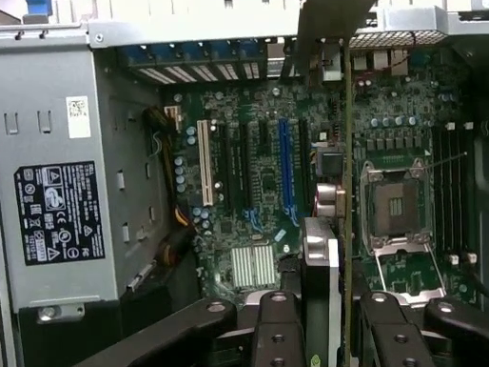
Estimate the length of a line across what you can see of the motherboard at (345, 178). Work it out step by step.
Actual span: about 30.5 cm
Edges: (175, 184), (461, 175)
Span in the image = sqrt((461 - 175)^2 + (184 - 175)^2) = 286 px
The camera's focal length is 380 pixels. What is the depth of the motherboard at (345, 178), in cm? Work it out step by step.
Distance = focal length * actual span / span in the image = 380 * 30.5 / 286 = 40.5 cm
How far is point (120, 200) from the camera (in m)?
0.26
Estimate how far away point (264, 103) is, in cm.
38.9
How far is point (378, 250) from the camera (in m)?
0.40
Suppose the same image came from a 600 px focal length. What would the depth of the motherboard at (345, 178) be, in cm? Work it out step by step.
Distance = focal length * actual span / span in the image = 600 * 30.5 / 286 = 64.0 cm
